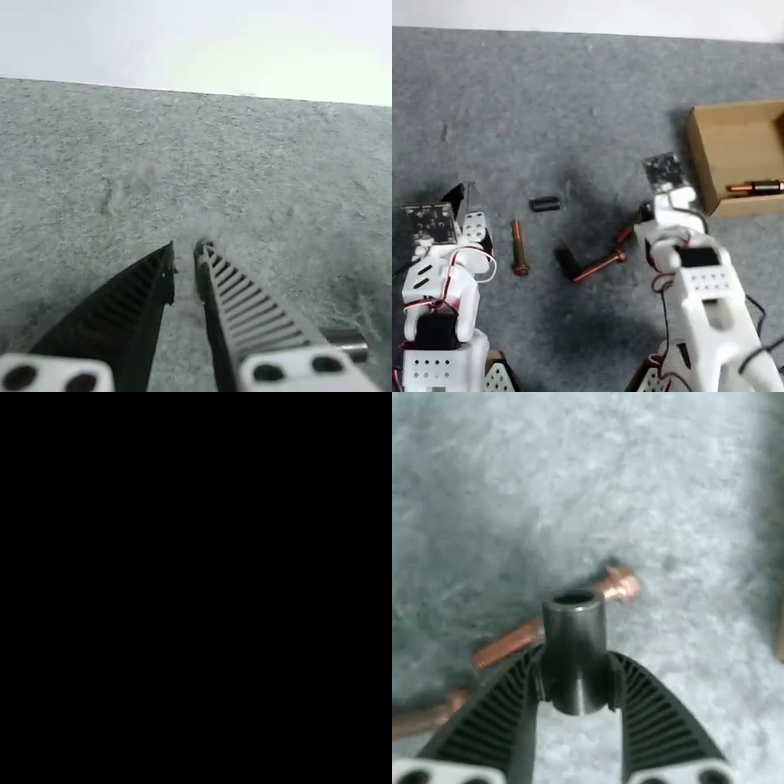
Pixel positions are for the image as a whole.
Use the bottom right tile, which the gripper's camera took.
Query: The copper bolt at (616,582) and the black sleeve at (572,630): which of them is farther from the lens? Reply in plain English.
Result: Between the copper bolt at (616,582) and the black sleeve at (572,630), the one lying at greater depth is the copper bolt.
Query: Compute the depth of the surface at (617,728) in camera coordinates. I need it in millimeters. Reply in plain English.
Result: The surface at (617,728) lies at roughly 147 mm from the camera.
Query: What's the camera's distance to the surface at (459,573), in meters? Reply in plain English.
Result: The depth of the surface at (459,573) is 0.157 m.
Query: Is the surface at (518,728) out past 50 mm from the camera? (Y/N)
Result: Y.
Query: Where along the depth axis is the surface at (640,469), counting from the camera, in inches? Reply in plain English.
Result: The surface at (640,469) is at a depth of 6.6 in.
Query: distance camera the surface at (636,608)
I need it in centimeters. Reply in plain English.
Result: Seen from the camera, the surface at (636,608) lies at a depth of 15.6 cm.
